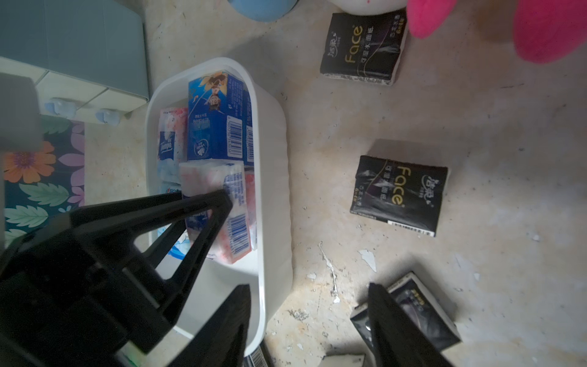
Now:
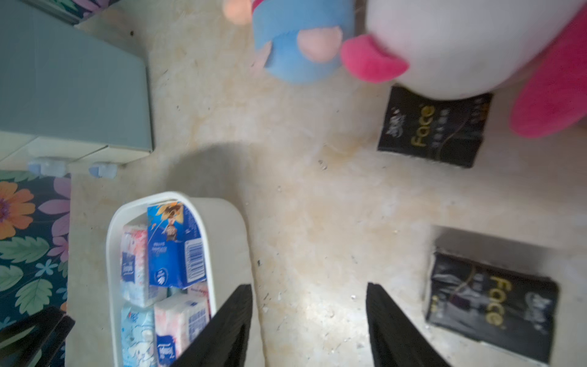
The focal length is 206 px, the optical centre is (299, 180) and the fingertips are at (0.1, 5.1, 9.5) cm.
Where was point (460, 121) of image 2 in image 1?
[382, 36]
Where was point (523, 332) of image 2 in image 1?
[417, 207]
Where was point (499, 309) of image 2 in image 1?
[401, 191]
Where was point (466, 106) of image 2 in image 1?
[387, 23]
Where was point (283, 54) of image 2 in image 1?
out of view
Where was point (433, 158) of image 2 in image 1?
[361, 73]
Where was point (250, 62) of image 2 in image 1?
[226, 8]
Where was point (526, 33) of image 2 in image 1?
out of view
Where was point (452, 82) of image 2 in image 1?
out of view
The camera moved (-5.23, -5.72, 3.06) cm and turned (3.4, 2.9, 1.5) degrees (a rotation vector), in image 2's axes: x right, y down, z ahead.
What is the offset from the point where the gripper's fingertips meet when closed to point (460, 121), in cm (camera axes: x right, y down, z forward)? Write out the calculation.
Match in image 1: (382, 36)
Lens distortion: small
With the camera's turn undone = (382, 36) rotated by (-3.4, -2.9, -1.5) degrees = (364, 54)
Shift in x = 364 - 460 = -96 px
Pixels from centre = 364 - 299 = 65 px
Depth = (focal length * move right - pixels from centre * move ahead) / shift = (206 * (-5.23) - 65 * 3.06) / (-96) = (-1077.38 - 198.9) / (-96) = -1276.28 / (-96) = 13.3 cm
Right of the camera: about 10.4 cm
Down from the camera: about -3.5 cm
Offset = (right, down, depth) - fingertips = (10.4, -3.5, 13.3) - (0.1, 5.1, 9.5) = (10.3, -8.6, 3.8) cm
If I closed now, would that point be between the fingertips? no
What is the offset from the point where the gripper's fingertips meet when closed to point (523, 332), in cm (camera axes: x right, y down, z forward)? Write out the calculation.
Match in image 1: (417, 207)
Lens distortion: small
With the camera's turn undone = (417, 207) rotated by (-3.4, -2.9, -1.5) degrees = (405, 216)
Shift in x = 405 - 523 = -118 px
Pixels from centre = 405 - 299 = 106 px
Depth = (focal length * move right - pixels from centre * move ahead) / shift = (206 * (-5.23) - 106 * 3.06) / (-118) = (-1077.38 - 324.36) / (-118) = -1401.74 / (-118) = 11.9 cm
Right of the camera: about 13.0 cm
Down from the camera: about 8.3 cm
Offset = (right, down, depth) - fingertips = (13.0, 8.3, 11.9) - (0.1, 5.1, 9.5) = (12.9, 3.2, 2.4) cm
If I closed now, would that point be between the fingertips? no
